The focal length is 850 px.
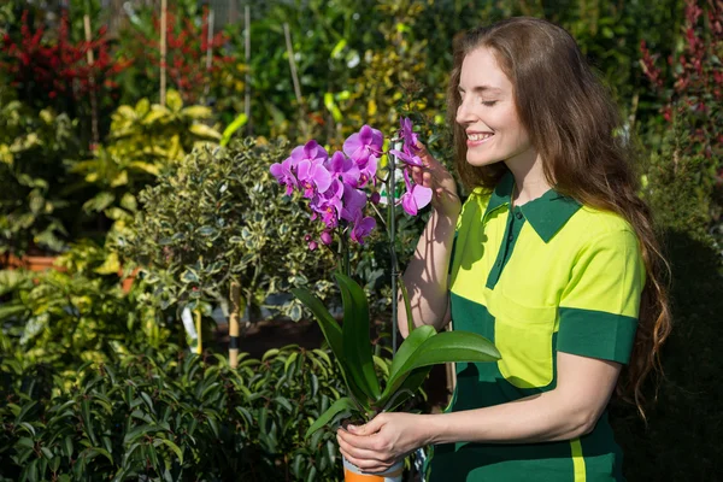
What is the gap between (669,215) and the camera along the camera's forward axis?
2689 mm

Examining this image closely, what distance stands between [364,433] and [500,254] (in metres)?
0.41

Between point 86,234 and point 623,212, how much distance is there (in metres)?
3.99

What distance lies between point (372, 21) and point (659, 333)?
15.2 feet

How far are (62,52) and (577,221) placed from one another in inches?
202

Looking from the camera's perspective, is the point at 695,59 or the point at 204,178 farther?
the point at 695,59

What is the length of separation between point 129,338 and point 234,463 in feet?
4.15

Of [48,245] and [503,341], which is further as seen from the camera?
[48,245]

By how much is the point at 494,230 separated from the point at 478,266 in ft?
0.25

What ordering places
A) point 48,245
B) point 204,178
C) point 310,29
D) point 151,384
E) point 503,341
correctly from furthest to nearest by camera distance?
point 310,29 → point 48,245 → point 204,178 → point 151,384 → point 503,341

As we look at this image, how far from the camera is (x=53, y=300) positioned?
3.67 meters

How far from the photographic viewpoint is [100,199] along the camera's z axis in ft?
15.4

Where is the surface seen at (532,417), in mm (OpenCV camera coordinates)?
(273, 283, 1363)

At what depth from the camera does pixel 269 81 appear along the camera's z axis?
615 centimetres

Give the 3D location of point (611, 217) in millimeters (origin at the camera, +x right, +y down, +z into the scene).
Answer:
(418, -39, 1420)

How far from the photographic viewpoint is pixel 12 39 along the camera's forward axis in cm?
601

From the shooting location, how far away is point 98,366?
2836 millimetres

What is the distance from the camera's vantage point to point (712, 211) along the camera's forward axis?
11.3 feet

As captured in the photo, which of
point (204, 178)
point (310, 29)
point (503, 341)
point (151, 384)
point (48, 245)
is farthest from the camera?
point (310, 29)

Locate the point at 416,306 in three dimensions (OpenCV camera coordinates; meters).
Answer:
(0.11, 0.14, 1.76)

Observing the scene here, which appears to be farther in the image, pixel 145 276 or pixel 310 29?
pixel 310 29

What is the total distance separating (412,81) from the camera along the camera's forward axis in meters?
2.51

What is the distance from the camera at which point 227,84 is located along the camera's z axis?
6.07 meters
